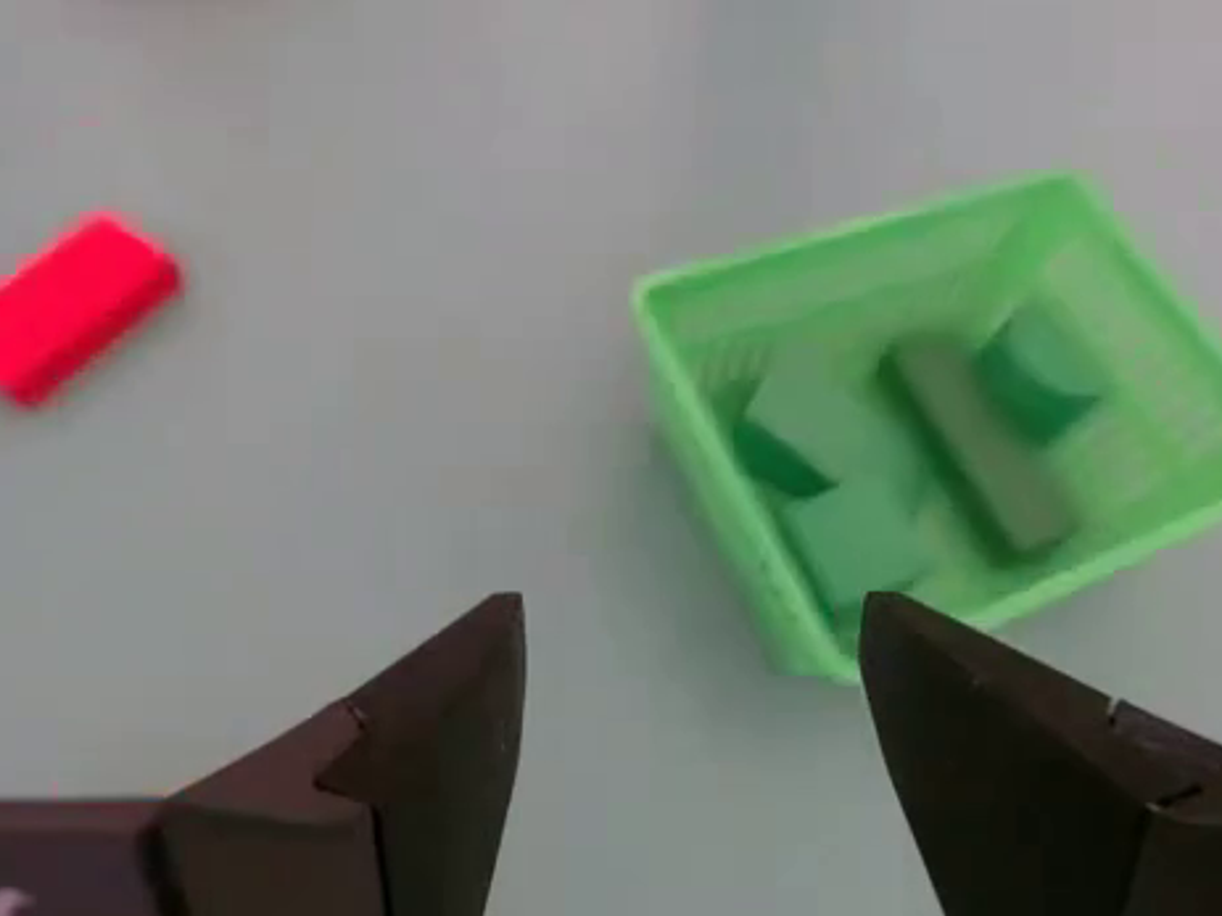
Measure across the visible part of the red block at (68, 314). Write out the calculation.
True size: about 3.3 cm
Edges: (27, 264), (99, 352)
Apparent size = sqrt((99 - 27)^2 + (352 - 264)^2) = 114 px
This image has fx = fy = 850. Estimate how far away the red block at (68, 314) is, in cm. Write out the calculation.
Depth = focal length * true size / apparent size = 850 * 3.3 / 114 = 24.6 cm
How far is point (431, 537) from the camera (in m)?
0.239
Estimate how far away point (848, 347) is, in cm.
27.0
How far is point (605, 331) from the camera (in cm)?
27.8
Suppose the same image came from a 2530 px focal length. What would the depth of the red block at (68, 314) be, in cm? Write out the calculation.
Depth = focal length * true size / apparent size = 2530 * 3.3 / 114 = 73.2 cm
